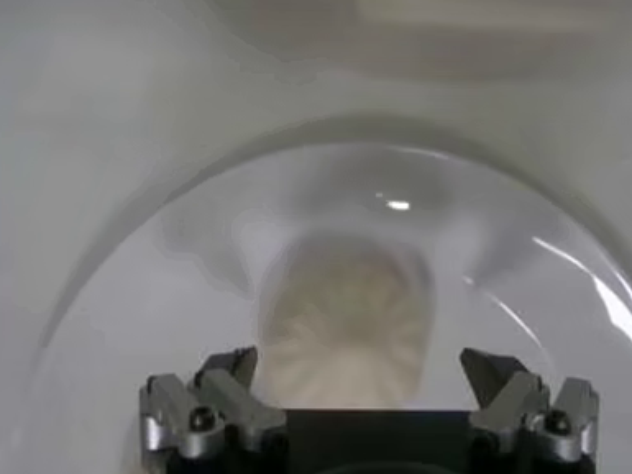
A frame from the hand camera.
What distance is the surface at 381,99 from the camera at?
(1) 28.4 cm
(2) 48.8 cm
1
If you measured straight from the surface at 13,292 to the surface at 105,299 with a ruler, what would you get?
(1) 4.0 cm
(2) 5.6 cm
2
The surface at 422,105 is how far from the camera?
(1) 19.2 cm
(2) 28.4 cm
2
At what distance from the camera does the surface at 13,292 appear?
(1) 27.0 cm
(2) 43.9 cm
1
